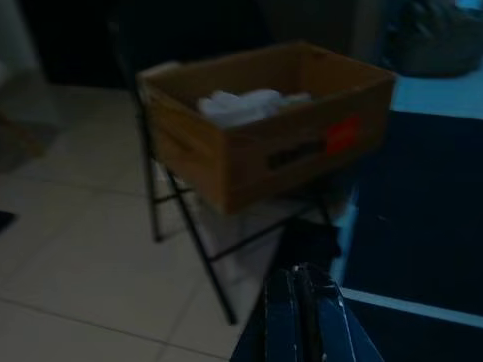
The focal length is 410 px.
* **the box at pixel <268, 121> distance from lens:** 26.6 inches.
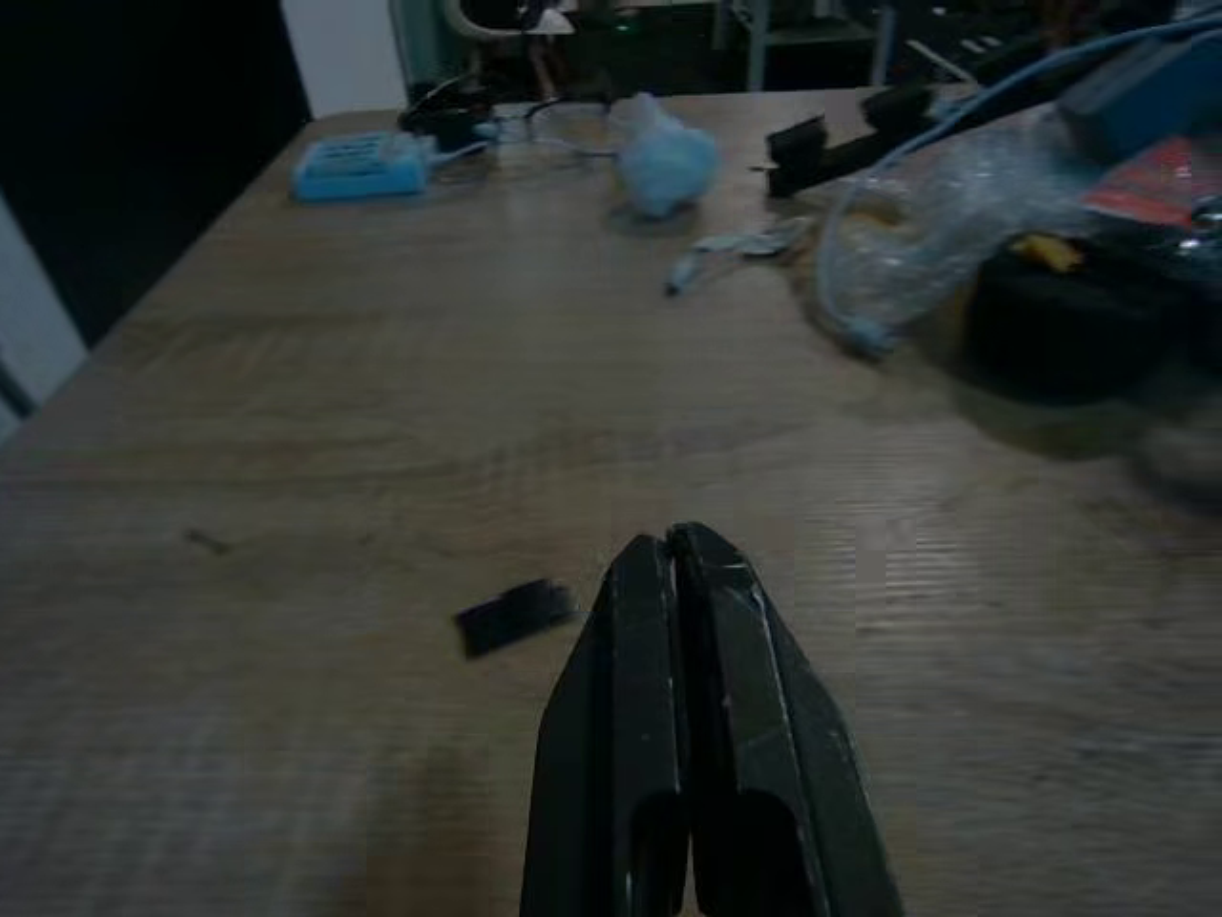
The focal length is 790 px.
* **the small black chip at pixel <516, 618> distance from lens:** 9.3 inches.
